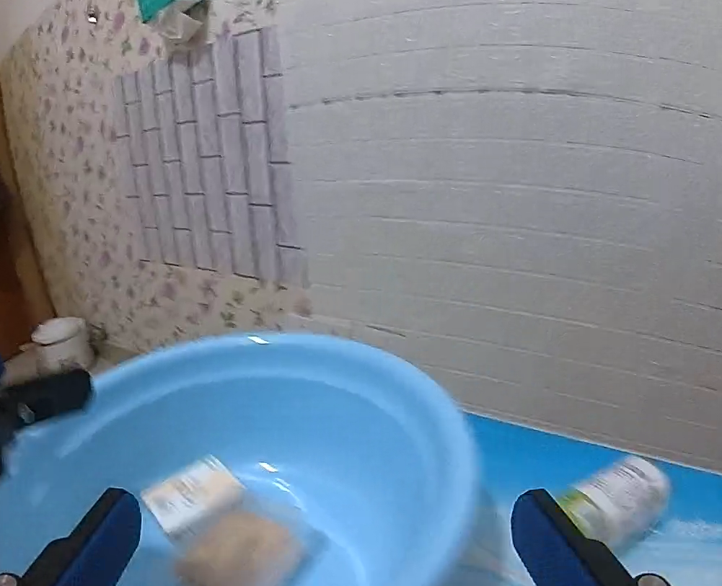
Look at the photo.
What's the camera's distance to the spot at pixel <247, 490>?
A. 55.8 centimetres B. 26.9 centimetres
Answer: B. 26.9 centimetres
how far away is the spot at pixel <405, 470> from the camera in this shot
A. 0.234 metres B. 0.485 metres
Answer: A. 0.234 metres
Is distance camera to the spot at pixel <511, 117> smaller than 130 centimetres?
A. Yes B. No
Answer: A. Yes
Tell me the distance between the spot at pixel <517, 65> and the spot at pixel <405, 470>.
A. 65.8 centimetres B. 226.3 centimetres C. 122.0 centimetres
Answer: A. 65.8 centimetres
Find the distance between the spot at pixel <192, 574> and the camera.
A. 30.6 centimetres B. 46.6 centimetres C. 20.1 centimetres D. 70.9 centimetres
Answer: C. 20.1 centimetres
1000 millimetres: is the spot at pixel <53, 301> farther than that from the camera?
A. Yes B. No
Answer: A. Yes
